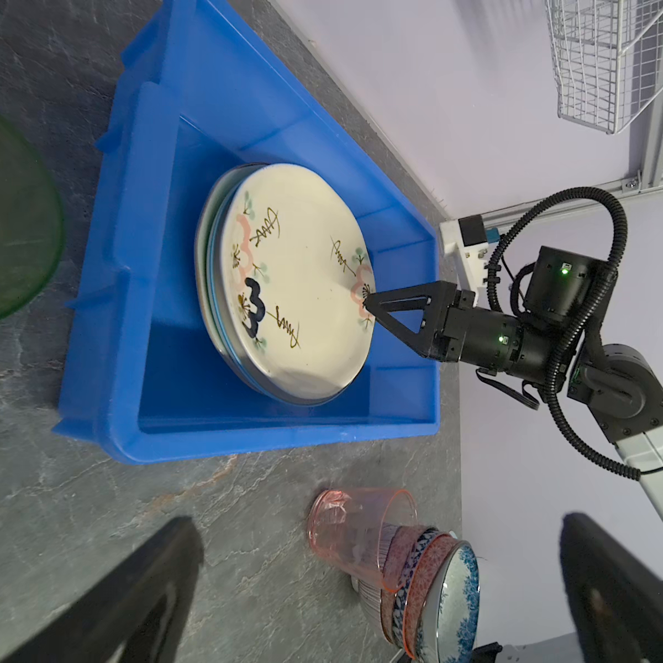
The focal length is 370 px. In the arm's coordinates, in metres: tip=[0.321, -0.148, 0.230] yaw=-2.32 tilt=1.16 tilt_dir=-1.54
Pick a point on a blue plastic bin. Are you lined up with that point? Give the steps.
Blue plastic bin: pixel (110, 288)
Spot straight below the gripper: (22, 480)
Offset right in the image ≈ -0.007 m, ignoring height (the point only appears right of the landing spot because of the viewpoint)
Offset up in the image ≈ 0.087 m
Image right, in the arm's axes = (cos(yaw), sin(yaw)) = (cos(-2.32), sin(-2.32)) = (-0.681, -0.732)
Image up, in the arm's axes = (-sin(yaw), cos(yaw)) = (0.732, -0.681)
Move = offset right · image right + offset up · image up = -0.007 · (-0.681, -0.732) + 0.087 · (0.732, -0.681) = (0.068, -0.054) m
Goal = tip + move = (0.321, -0.148) + (0.068, -0.054) = (0.389, -0.202) m
Length of the move = √(0.068² + (-0.054)²) = 0.087 m
Lined up (within 0.02 m)? 0.087 ≥ 0.02, so no
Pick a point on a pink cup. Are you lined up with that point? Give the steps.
Pink cup: pixel (352, 528)
Spot straight below the gripper: (22, 480)
Offset right in the image ≈ 0.232 m
Offset up in the image ≈ -0.063 m
Image right, in the arm's axes = (cos(yaw), sin(yaw)) = (cos(-2.32), sin(-2.32)) = (-0.681, -0.732)
Image up, in the arm's axes = (-sin(yaw), cos(yaw)) = (0.732, -0.681)
Move = offset right · image right + offset up · image up = 0.232 · (-0.681, -0.732) + (-0.063) · (0.732, -0.681) = (-0.204, -0.127) m
Goal = tip + move = (0.321, -0.148) + (-0.204, -0.127) = (0.117, -0.275) m
Length of the move = √((-0.204)² + (-0.127)²) = 0.240 m
Lined up (within 0.02 m)? 0.240 ≥ 0.02, so no
